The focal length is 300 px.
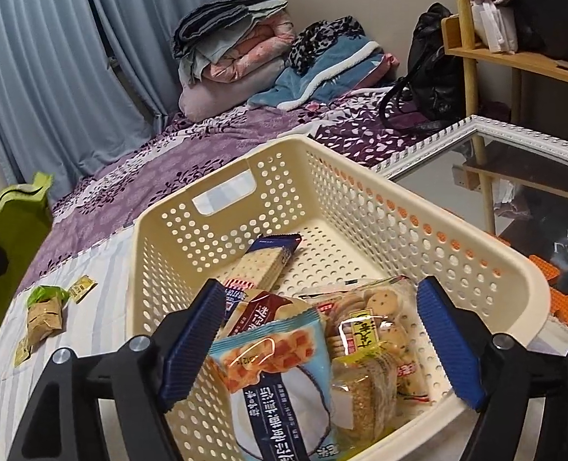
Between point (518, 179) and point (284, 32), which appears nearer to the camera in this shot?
point (518, 179)

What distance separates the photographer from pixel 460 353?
69mm

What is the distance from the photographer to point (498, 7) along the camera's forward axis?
310mm

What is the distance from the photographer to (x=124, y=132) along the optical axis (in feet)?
4.58

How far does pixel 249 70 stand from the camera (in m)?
1.22

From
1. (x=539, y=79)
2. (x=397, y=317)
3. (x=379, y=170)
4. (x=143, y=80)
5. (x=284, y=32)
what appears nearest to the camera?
(x=397, y=317)

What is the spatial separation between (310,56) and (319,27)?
148 mm

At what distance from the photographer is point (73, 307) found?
40.8cm

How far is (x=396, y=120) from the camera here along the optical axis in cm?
72.2

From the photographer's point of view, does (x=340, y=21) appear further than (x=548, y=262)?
Yes

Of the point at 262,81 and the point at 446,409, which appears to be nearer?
the point at 446,409

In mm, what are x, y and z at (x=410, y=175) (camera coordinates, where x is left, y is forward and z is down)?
(-179, 396, -77)

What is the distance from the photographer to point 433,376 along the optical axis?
6.67 inches

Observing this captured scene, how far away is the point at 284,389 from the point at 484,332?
0.12 m

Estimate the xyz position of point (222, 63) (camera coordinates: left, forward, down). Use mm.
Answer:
(293, 1167, -721)

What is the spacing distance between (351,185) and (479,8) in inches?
18.10

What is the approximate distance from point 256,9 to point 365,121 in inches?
31.43

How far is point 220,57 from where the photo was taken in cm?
113.5

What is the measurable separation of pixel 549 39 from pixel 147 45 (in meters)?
1.68

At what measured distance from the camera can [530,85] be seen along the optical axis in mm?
516

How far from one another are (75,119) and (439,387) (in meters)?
1.78

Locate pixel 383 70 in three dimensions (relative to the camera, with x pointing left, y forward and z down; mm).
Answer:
(-367, 983, -604)

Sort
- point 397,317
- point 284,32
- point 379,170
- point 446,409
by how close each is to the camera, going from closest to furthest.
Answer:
point 446,409
point 397,317
point 379,170
point 284,32
